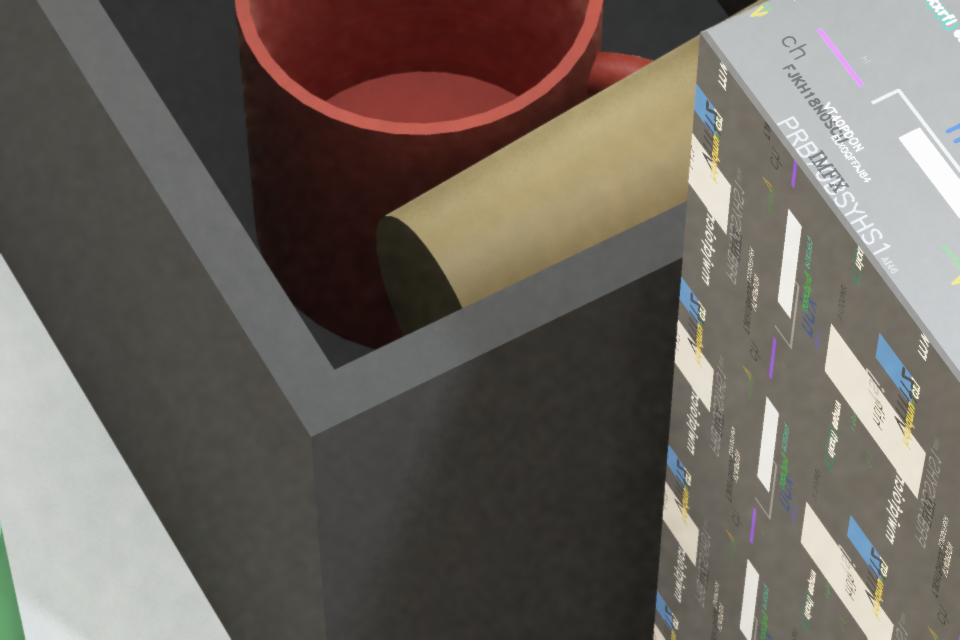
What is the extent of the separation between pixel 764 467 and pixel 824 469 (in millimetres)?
30

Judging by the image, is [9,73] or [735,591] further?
[9,73]

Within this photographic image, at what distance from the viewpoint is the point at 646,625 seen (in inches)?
34.91

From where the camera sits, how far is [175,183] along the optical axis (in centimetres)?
76.9

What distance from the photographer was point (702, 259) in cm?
70.2

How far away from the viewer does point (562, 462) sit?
0.802m

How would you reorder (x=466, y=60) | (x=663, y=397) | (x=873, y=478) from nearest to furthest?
1. (x=873, y=478)
2. (x=663, y=397)
3. (x=466, y=60)

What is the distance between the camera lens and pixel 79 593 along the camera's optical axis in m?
0.914

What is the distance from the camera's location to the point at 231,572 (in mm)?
871

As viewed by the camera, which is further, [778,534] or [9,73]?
[9,73]

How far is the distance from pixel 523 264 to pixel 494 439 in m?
0.054

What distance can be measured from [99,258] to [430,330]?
0.407 ft

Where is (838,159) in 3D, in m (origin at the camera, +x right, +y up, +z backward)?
(0.058, 0.026, -0.639)

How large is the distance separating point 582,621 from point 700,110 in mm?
222

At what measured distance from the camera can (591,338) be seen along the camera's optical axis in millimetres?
766

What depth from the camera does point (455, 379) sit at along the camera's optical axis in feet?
2.463

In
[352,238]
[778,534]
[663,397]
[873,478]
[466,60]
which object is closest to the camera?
[873,478]

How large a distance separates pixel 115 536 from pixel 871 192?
32.9 cm

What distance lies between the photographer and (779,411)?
70.1 centimetres

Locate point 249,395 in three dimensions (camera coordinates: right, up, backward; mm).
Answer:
(-45, -15, -773)

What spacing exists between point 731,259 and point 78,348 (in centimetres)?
27.1

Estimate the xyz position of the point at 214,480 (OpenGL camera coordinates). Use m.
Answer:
(-0.056, -0.034, -0.843)
